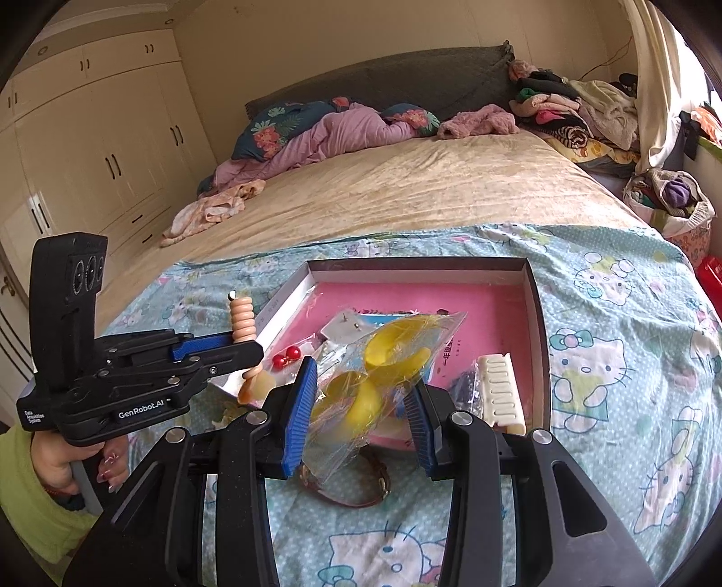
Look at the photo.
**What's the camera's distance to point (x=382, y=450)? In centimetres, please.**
17.2 centimetres from the camera.

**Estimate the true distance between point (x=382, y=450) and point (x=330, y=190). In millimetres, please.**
They're about 803 millimetres apart.

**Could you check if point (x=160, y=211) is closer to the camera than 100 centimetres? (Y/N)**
N

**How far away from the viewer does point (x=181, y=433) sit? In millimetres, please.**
The camera is 65 millimetres from point (x=181, y=433).

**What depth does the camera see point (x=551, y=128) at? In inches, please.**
The camera is 39.5 inches from point (x=551, y=128).

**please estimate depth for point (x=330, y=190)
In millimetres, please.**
Estimated at 832 millimetres.

